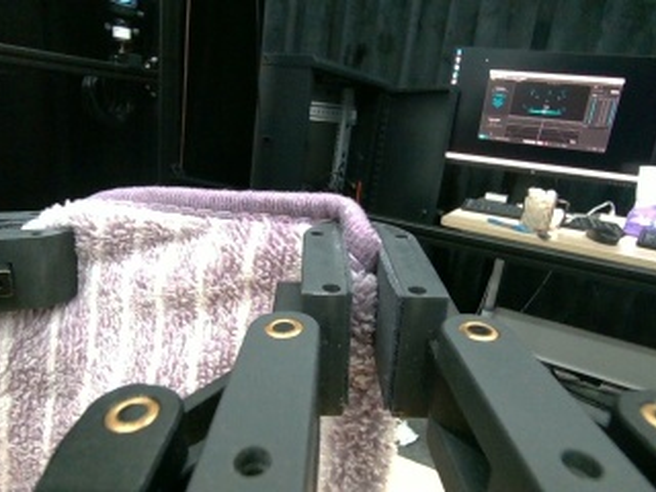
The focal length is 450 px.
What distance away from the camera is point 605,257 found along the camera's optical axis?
41.01 inches

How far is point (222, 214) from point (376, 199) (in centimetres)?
189.7

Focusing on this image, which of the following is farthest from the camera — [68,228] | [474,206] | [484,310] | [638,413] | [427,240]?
[484,310]

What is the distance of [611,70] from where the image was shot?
4.336 ft

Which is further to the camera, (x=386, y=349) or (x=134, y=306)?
(x=134, y=306)

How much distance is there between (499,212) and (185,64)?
1.030 metres

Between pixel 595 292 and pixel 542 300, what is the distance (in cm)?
19.2

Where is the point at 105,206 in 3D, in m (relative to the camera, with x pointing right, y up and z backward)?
(-0.073, 0.013, -0.144)

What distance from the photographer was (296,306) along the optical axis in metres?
0.086

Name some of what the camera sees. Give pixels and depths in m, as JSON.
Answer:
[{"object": "towel", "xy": [162, 298], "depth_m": 0.129}]

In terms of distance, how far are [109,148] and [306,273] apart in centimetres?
145.7

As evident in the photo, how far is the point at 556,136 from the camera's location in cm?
140.0

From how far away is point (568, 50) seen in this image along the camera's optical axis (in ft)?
5.625

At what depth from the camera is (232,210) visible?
136mm

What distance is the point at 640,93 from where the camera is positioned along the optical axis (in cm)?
130.5

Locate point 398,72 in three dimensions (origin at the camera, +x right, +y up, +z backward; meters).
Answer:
(0.317, 0.778, -2.000)

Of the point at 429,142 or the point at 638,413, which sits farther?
the point at 429,142

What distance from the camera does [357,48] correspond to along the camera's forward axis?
2.048 m
